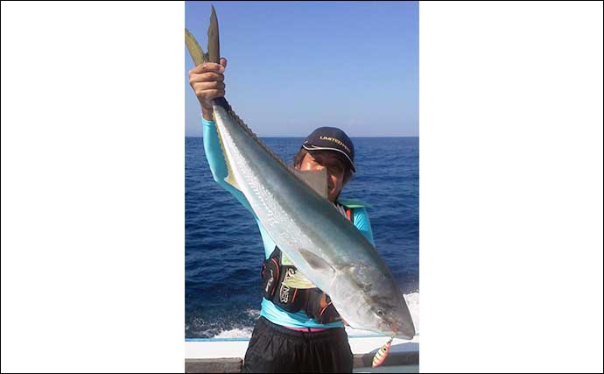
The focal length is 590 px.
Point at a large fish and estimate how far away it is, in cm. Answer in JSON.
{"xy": [308, 222], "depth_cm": 180.3}
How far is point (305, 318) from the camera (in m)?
2.053
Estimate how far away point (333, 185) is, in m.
2.053
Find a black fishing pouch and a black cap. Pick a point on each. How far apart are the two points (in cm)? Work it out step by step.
Black fishing pouch: pixel (277, 285), depth ≈ 203.9 cm
Black cap: pixel (331, 143), depth ≈ 200.6 cm
Offset in the image plane ≈ 51.8 cm
Depth offset = 203.9 - 200.6 = 3.3 cm
Straight-line distance = √(offset in the image plane² + depth offset²) = √(51.8² + 3.3²) = 51.9 cm
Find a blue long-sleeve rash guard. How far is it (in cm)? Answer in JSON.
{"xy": [267, 240], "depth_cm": 209.6}
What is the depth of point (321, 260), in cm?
177.5
